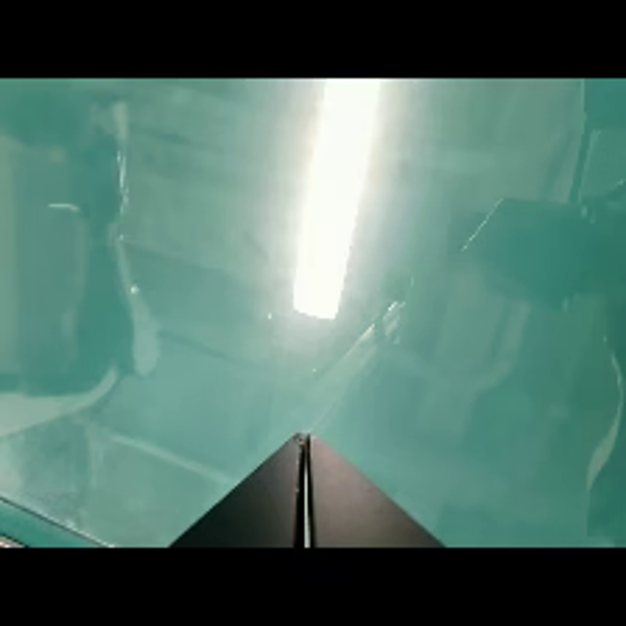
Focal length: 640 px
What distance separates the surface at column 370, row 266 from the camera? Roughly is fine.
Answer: 267 millimeters
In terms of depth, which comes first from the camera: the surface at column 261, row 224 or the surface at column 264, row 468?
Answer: The surface at column 264, row 468
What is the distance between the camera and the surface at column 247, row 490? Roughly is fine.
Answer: 130 millimeters
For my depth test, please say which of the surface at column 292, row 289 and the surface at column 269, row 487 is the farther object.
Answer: The surface at column 292, row 289
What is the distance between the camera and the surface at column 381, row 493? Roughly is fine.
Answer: 127 millimeters
